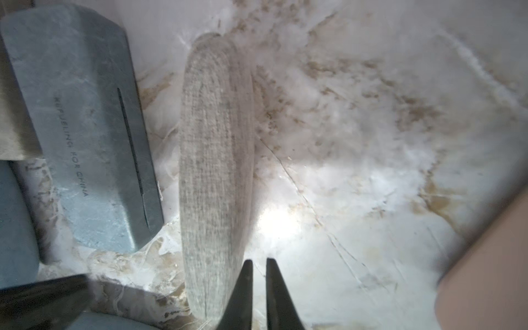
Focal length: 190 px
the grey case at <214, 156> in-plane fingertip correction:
Left by 0.8 inches / up by 2.1 inches.
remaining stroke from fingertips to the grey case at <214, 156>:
0.5 inches.
